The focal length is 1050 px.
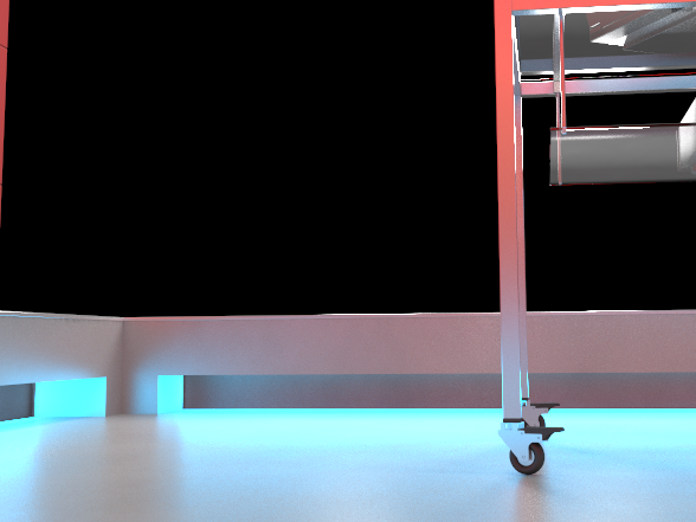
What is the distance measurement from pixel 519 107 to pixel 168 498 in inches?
42.1

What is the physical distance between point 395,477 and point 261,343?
138 centimetres

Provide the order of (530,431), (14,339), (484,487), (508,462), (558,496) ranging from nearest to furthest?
1. (558,496)
2. (484,487)
3. (530,431)
4. (508,462)
5. (14,339)

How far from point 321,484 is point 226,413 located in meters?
1.45

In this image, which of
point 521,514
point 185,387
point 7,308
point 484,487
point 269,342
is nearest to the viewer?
point 521,514

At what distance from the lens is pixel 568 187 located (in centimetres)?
344

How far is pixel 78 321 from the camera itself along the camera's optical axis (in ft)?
8.47

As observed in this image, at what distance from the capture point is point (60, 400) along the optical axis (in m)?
2.76

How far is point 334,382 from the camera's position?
2.93 metres

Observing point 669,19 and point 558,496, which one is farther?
point 669,19

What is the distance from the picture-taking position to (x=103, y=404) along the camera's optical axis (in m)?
2.73

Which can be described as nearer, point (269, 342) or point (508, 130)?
point (508, 130)

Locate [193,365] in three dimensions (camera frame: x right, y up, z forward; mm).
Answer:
(-403, -272, 2800)

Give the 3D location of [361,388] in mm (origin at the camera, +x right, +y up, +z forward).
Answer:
(39, -351, 2915)

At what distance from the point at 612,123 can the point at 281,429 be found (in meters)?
1.75

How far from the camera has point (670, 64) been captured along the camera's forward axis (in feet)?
6.21

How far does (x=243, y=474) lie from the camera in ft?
4.90

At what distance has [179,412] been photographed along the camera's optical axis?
2.86 m

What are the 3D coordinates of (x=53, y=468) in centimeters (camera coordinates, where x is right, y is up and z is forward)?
(-43, -31, 161)

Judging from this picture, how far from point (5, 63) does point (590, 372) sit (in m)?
2.43

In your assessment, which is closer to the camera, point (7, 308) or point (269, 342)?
point (269, 342)

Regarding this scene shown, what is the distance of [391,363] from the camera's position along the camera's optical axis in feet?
8.87

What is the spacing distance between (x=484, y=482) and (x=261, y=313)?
7.52 feet
